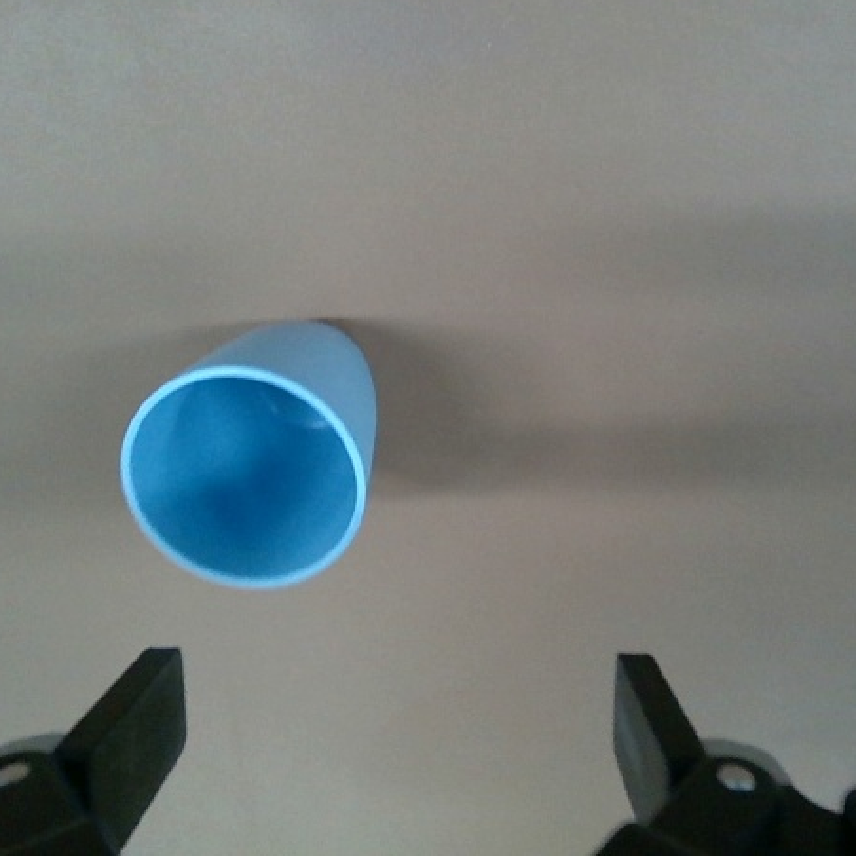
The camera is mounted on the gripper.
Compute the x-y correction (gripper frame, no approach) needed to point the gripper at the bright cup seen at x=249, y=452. 7.5 centimeters left / 2.1 centimeters up
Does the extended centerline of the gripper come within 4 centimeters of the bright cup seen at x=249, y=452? no
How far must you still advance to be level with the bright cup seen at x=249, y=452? 15.2 centimeters
